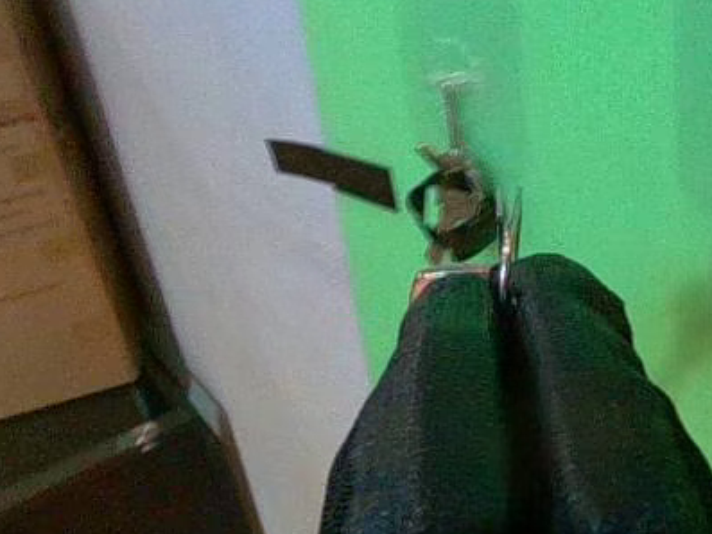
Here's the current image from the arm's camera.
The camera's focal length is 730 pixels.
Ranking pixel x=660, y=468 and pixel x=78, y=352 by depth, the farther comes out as pixel x=78, y=352.
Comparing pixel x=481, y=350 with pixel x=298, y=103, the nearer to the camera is pixel x=481, y=350.
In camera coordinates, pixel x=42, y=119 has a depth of 61.4 cm.
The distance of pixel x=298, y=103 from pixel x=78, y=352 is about 46.8 cm.
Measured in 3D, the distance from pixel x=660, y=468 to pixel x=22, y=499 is 63.5 cm.
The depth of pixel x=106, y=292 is 67.3 cm.
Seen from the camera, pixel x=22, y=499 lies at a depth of 60.7 cm.
